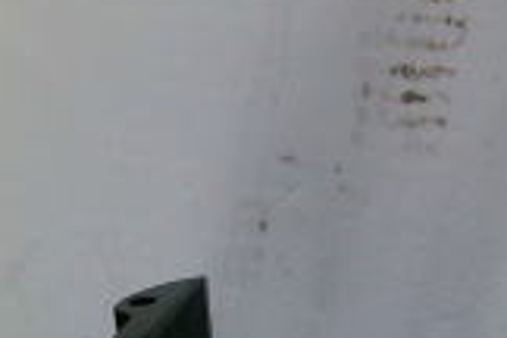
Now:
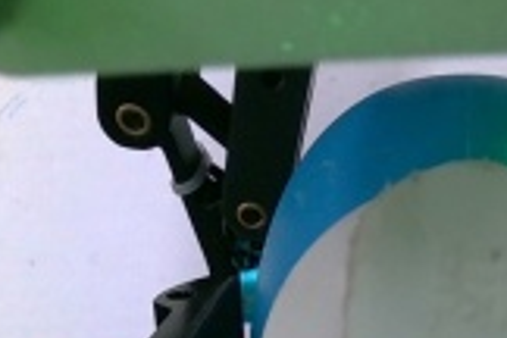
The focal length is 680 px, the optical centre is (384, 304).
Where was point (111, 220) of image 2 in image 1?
out of view
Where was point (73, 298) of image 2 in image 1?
out of view
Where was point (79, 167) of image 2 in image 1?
out of view
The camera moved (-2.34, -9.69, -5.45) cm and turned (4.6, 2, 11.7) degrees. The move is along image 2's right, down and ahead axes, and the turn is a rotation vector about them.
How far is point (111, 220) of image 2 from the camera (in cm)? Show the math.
Match in image 1: out of view, so can't triangulate
Depth: about 37.6 cm
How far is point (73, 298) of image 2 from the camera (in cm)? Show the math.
Match in image 1: out of view, so can't triangulate
Depth: about 37.7 cm
